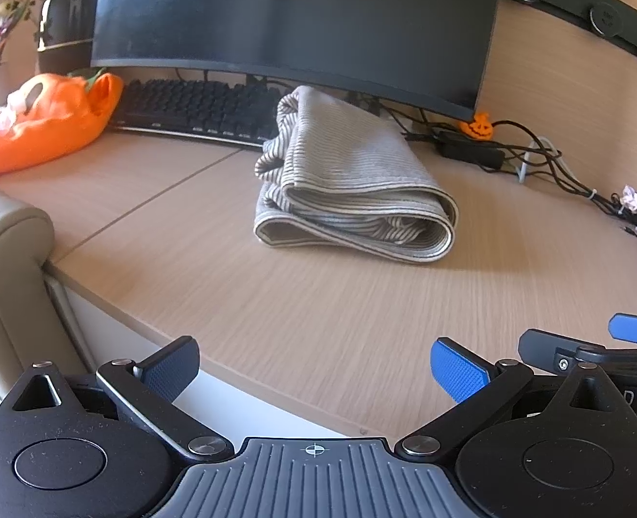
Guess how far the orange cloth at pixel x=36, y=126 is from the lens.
14.1 inches
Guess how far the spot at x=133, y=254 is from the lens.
10.4 inches
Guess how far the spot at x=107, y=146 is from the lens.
17.3 inches
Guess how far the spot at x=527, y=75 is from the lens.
19.3 inches
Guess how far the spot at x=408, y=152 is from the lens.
12.7 inches
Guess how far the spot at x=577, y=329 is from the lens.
10.1 inches
